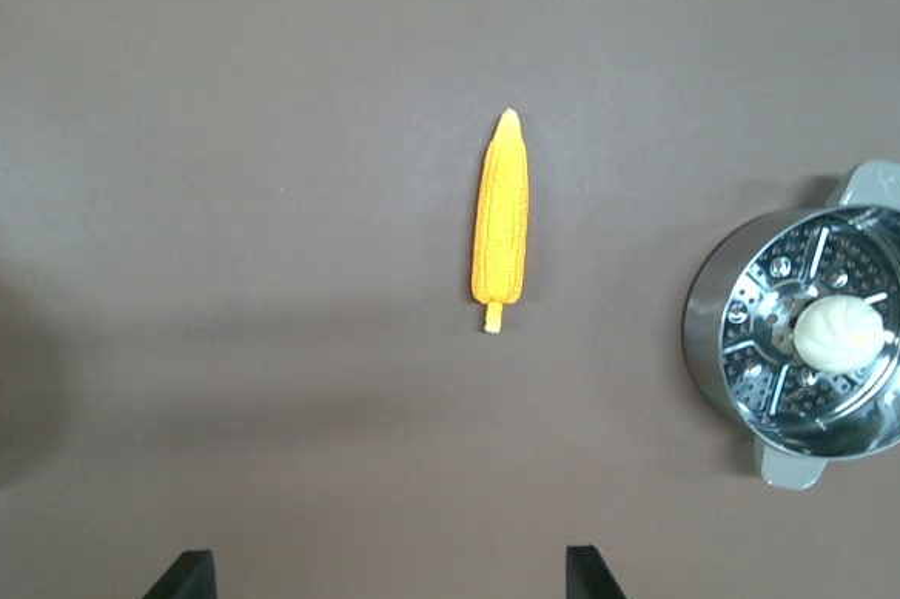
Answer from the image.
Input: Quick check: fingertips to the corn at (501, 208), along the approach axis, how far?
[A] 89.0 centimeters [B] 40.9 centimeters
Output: [B] 40.9 centimeters
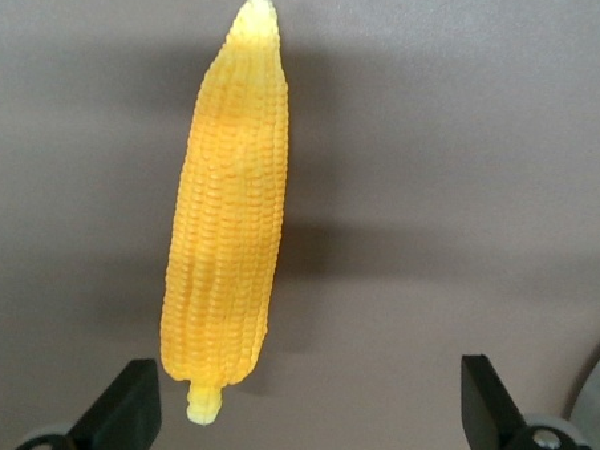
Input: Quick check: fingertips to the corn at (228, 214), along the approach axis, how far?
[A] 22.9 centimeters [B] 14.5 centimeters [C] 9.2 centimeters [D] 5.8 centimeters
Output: [D] 5.8 centimeters
